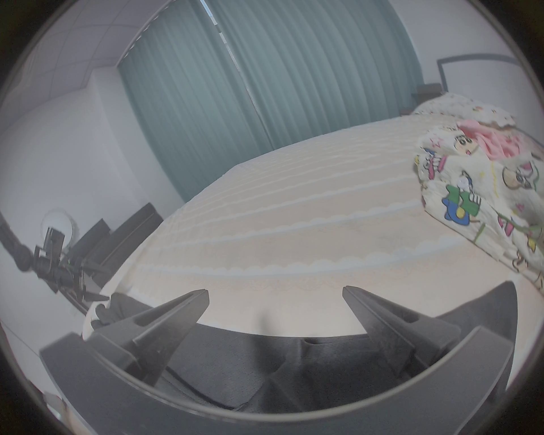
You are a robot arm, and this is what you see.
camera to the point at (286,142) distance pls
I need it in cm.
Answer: 136.3 centimetres.
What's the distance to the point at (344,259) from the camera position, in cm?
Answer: It's 14.2 centimetres away.
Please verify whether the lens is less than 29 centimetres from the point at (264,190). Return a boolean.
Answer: false
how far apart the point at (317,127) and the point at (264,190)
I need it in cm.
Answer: That's roughly 120.7 centimetres.
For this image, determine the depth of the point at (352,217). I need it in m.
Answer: About 0.186 metres from the camera.
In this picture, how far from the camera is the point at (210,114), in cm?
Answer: Its depth is about 131.0 centimetres.
